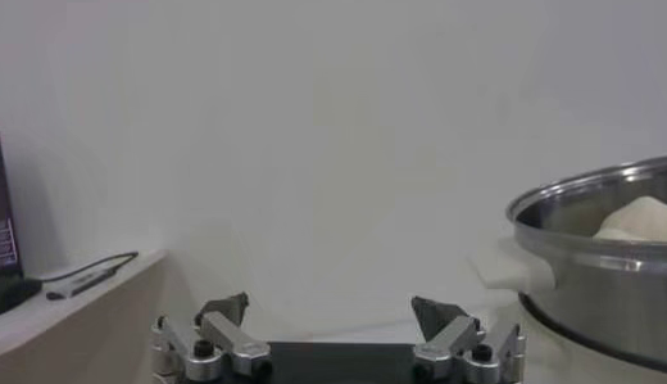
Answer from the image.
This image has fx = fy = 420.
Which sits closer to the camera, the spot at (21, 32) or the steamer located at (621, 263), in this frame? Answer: steamer located at (621, 263)
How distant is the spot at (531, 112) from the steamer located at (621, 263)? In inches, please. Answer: 17.9
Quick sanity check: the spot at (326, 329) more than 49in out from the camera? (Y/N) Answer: N
